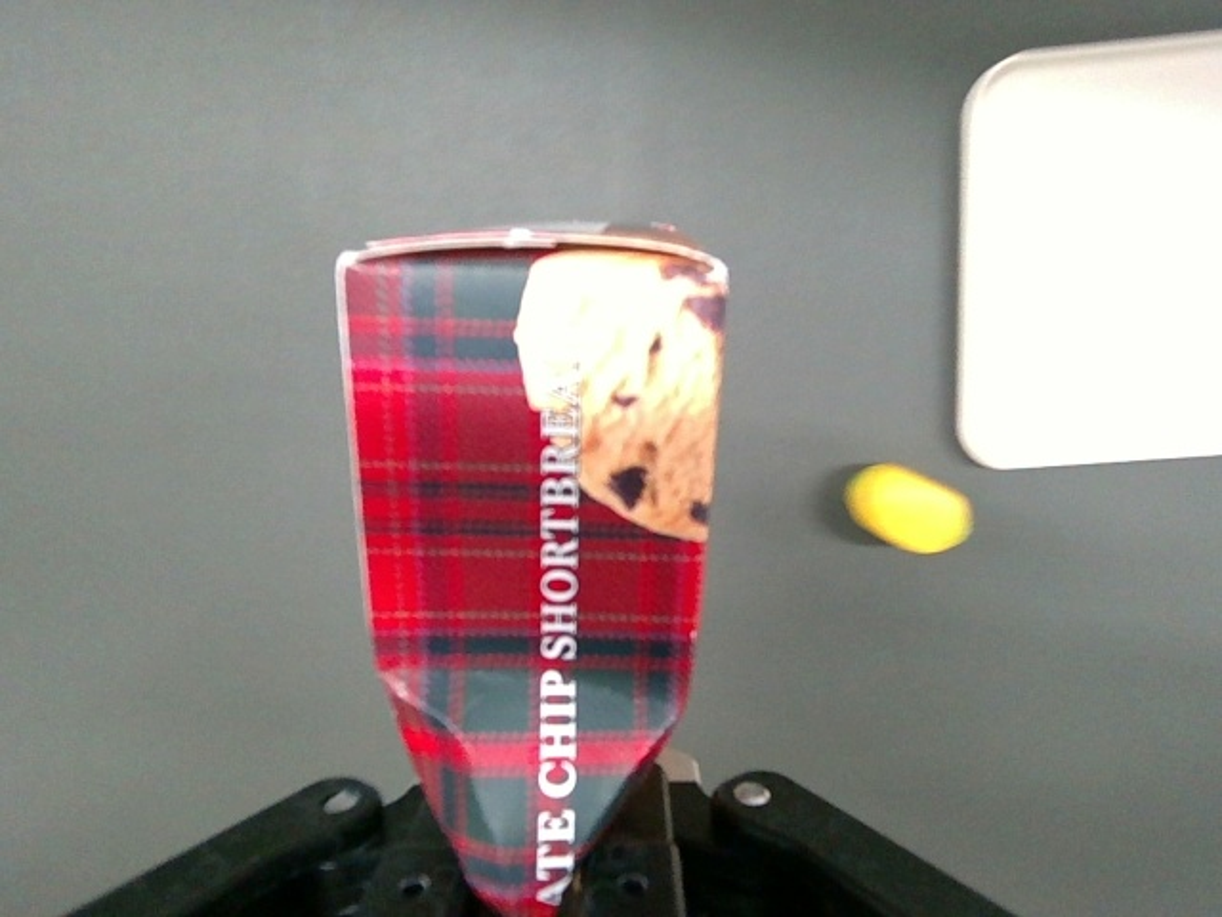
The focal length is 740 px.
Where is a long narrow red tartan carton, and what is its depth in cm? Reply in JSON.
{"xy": [531, 367], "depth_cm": 7.1}
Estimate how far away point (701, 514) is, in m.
0.08
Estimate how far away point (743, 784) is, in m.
0.11
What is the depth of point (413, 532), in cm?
7.5
